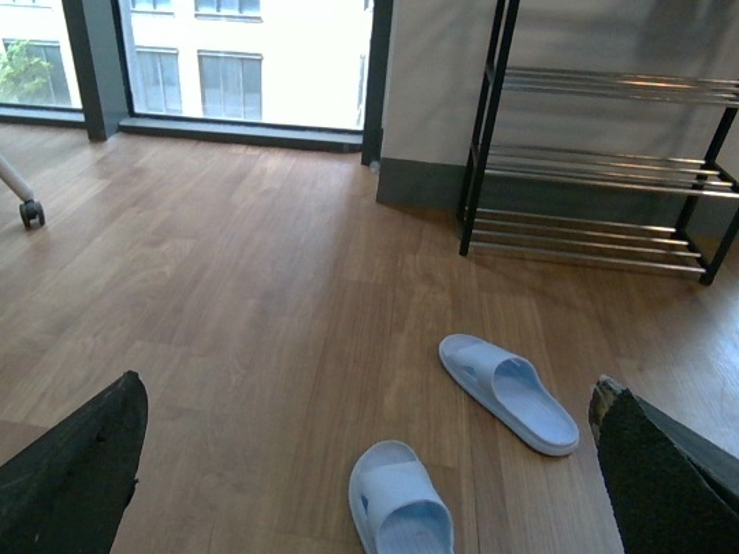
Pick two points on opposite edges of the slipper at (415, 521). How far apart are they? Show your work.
True size ≈ 10.1 cm
Edges: (361, 540), (448, 511)
Apparent size = √((448 − 361)² + (540 − 511)²) = 92 px
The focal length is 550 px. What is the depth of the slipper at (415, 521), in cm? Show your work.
Distance from the camera = focal length × true size / apparent size = 550 × 10.1 / 92 = 60.4 cm
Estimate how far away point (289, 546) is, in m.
0.62
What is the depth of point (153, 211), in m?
1.31
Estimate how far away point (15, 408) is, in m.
0.77
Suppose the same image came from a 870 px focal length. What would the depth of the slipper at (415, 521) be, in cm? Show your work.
Distance from the camera = focal length × true size / apparent size = 870 × 10.1 / 92 = 95.5 cm
